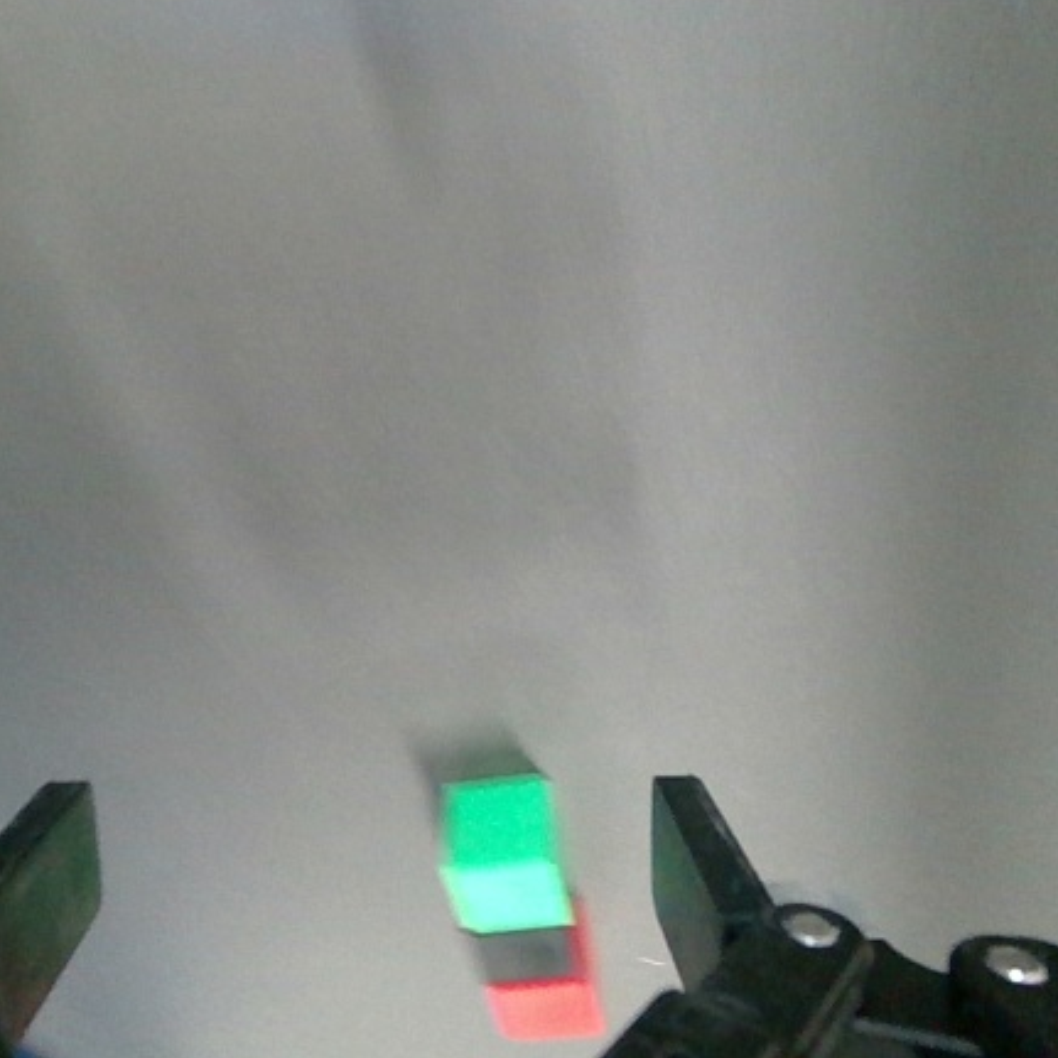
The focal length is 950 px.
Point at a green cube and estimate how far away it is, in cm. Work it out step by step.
Pixel: (504, 875)
Edges: (492, 780), (511, 931)
Size in the image = sqrt((511 - 492)^2 + (931 - 780)^2) = 152 px
Actual size: about 4.7 cm
Depth = focal length * actual size / size in the image = 950 * 4.7 / 152 = 29.4 cm
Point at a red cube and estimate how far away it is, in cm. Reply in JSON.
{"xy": [536, 1010], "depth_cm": 37.4}
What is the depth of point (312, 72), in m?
0.210
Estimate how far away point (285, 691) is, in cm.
31.3
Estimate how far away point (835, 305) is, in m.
0.232
